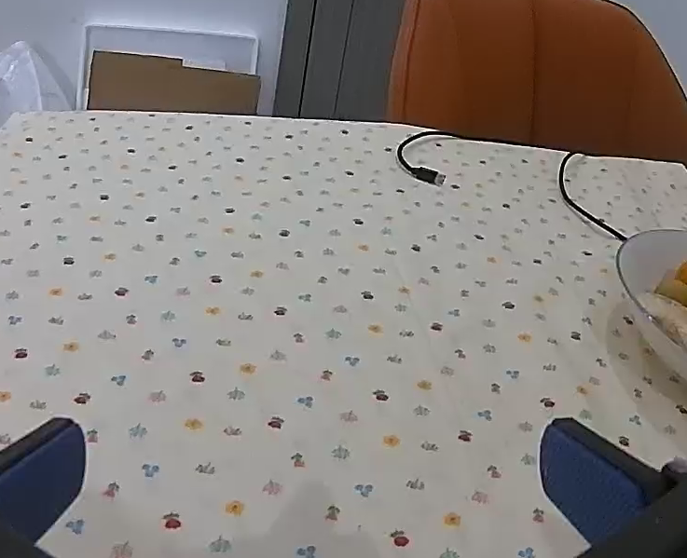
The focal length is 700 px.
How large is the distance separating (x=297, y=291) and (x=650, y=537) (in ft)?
1.106

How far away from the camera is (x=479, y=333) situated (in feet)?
1.303

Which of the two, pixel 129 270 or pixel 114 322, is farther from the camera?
pixel 129 270

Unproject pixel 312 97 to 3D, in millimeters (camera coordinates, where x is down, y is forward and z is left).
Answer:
(-492, 1837, 82)

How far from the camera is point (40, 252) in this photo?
1.286ft

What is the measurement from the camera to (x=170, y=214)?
0.458 meters

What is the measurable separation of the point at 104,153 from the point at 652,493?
1.676 ft

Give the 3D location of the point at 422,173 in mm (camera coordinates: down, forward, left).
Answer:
(-88, 576, -67)

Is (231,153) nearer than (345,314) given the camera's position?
No

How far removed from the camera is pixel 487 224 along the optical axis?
0.524 metres

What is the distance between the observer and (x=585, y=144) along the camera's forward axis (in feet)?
2.842

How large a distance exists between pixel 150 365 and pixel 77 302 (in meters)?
0.067

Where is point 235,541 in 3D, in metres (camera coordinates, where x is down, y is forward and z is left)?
(0.101, 0.251, 0.041)

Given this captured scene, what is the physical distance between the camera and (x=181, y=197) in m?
0.482

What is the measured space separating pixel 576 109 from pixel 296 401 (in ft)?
2.237

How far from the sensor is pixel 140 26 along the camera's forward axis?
5.511ft

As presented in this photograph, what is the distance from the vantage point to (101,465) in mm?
269

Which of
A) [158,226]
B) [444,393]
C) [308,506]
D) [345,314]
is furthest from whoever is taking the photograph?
[158,226]

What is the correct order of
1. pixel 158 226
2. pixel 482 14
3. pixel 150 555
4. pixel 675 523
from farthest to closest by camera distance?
pixel 482 14, pixel 158 226, pixel 150 555, pixel 675 523

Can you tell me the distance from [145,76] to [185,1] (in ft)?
0.733

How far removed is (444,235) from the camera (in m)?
0.493

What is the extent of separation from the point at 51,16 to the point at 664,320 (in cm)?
172.0

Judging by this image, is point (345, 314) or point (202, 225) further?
point (202, 225)
